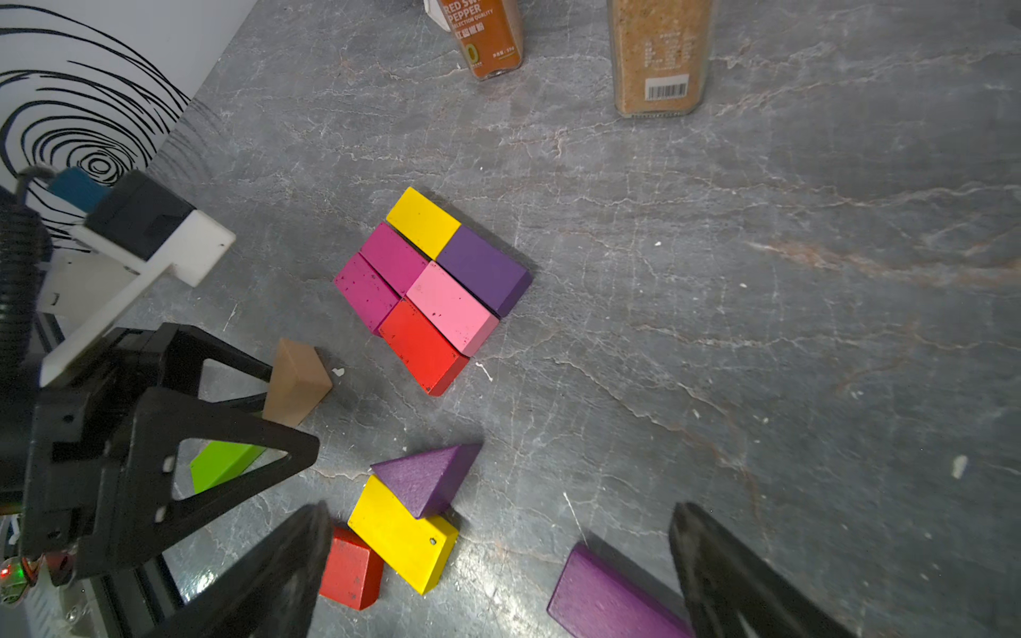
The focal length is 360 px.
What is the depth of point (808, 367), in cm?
16.4
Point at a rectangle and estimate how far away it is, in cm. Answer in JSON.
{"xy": [431, 287], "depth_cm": 23.5}
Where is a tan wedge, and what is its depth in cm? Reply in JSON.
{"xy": [299, 380], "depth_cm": 23.7}
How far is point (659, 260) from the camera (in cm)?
20.2
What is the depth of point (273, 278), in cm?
31.8
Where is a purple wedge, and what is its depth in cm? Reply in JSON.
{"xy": [608, 596], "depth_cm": 15.5}
